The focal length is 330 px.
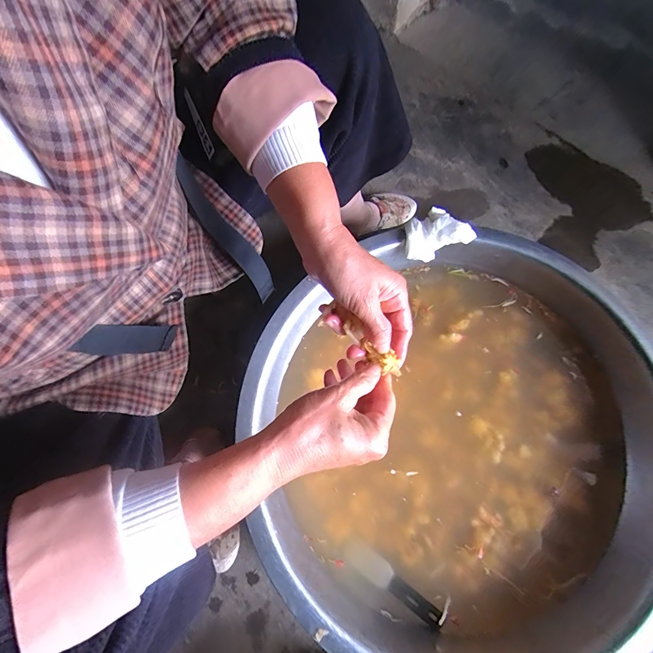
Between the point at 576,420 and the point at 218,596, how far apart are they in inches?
26.85

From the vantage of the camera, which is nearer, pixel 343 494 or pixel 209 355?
pixel 343 494

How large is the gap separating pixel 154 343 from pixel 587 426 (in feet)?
2.182

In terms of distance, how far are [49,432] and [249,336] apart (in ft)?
1.189

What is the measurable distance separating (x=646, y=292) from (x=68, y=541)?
1021mm

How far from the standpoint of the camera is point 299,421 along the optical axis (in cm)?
23.3

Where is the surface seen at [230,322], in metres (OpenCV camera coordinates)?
(-0.200, -0.008, 0.691)

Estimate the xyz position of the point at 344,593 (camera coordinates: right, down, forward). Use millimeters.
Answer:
(25, 384, 479)

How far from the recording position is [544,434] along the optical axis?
56.6 centimetres

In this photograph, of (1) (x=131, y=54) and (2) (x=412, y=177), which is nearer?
(1) (x=131, y=54)

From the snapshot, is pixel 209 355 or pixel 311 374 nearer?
pixel 311 374

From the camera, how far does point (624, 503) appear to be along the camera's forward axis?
0.508 m

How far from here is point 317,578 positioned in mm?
466

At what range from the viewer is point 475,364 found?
594 millimetres

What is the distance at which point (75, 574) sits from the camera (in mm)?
173

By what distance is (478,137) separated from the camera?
2.760 feet

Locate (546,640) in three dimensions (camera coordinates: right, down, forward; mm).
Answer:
(290, 413, 439)

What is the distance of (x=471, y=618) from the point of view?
491 millimetres

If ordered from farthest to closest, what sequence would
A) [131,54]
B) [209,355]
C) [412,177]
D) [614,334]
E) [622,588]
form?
[412,177], [209,355], [614,334], [622,588], [131,54]

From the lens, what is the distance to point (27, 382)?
0.896ft

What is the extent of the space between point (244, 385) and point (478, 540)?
17.12 inches

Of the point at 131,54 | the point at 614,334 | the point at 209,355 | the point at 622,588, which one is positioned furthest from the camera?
the point at 209,355

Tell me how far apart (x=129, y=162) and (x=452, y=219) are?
0.480 meters
